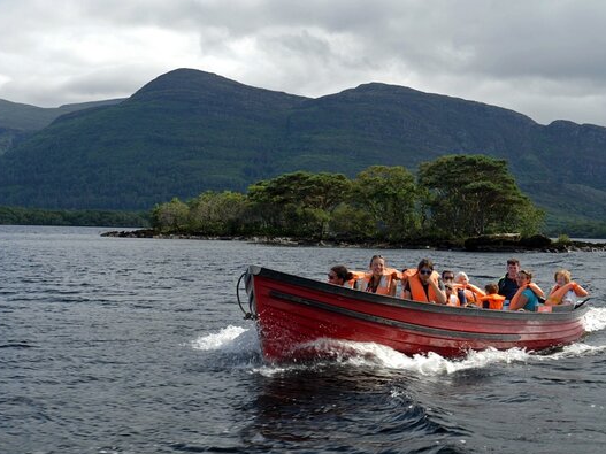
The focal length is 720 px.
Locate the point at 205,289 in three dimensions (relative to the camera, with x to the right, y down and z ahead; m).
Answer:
(-4.96, 3.15, 36.73)

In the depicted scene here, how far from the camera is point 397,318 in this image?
1675 cm

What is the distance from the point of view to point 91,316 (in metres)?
25.3

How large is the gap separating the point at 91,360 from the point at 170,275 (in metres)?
27.3

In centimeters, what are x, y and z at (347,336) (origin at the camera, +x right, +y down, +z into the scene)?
(103, 252, 1662)

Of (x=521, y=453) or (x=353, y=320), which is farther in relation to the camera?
(x=353, y=320)

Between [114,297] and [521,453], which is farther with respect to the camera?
[114,297]

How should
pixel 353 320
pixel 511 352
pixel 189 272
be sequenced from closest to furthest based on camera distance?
pixel 353 320
pixel 511 352
pixel 189 272

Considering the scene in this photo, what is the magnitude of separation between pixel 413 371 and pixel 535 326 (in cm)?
534

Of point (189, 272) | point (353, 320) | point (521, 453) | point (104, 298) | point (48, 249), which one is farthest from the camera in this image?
point (48, 249)

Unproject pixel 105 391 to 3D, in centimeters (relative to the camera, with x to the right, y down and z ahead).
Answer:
(-392, 326, 1442)

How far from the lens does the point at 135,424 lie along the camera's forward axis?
12.1 m

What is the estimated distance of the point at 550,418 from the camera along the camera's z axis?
12.9 metres

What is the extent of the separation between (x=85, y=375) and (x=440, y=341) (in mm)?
8359

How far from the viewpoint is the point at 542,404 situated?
14105 mm

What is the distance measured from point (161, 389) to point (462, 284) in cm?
1010

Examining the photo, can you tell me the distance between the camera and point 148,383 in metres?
15.2

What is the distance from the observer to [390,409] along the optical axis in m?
13.3

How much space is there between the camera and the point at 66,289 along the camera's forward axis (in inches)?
1372

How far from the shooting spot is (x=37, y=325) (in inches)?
903

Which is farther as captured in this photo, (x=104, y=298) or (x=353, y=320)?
(x=104, y=298)

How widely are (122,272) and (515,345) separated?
103ft

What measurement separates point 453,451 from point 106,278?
33561mm
